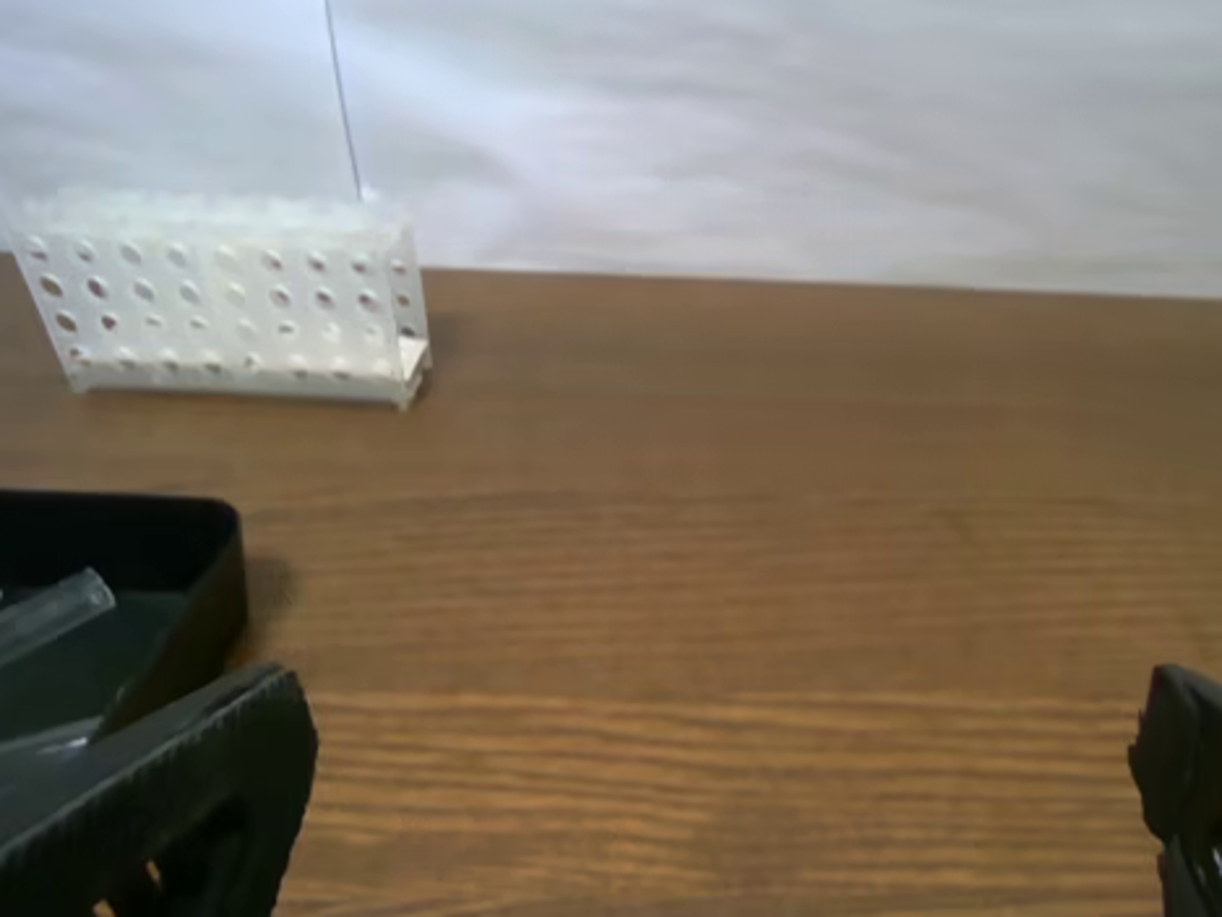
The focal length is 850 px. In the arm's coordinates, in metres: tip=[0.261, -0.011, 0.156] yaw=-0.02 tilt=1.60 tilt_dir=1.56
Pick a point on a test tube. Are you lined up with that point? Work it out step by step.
Test tube: pixel (32, 621)
Going straight down, the gripper lands: below the image
Error right in the image: about -0.257 m
Error up in the image: about 0.144 m
Image right, in the arm's axes = (cos(yaw), sin(yaw)) = (cos(-0.02), sin(-0.02)) = (1.000, -0.020)
Image up, in the arm's axes = (-sin(yaw), cos(yaw)) = (0.020, 1.000)
Move = error right * image right + error up * image up = -0.257 * (1.000, -0.020) + 0.144 * (0.020, 1.000) = (-0.254, 0.149) m
New position = tip + move = (0.261, -0.011) + (-0.254, 0.149) = (0.007, 0.138) m
Distance to move = sqrt((-0.254)^2 + 0.149^2) = 0.294 m
Lined up (within 0.02 m)? 0.294 >= 0.02, so no
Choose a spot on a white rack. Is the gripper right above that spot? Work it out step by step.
White rack: pixel (207, 293)
Going straight down, the gripper lands: below the image
Error right in the image: about -0.273 m
Error up in the image: about 0.313 m
Image right, in the arm's axes = (cos(yaw), sin(yaw)) = (cos(-0.02), sin(-0.02)) = (1.000, -0.020)
Image up, in the arm's axes = (-sin(yaw), cos(yaw)) = (0.020, 1.000)
Move = error right * image right + error up * image up = -0.273 * (1.000, -0.020) + 0.313 * (0.020, 1.000) = (-0.267, 0.318) m
New position = tip + move = (0.261, -0.011) + (-0.267, 0.318) = (-0.006, 0.307) m
Distance to move = sqrt((-0.267)^2 + 0.318^2) = 0.415 m
Lined up (within 0.02 m)? 0.415 >= 0.02, so no
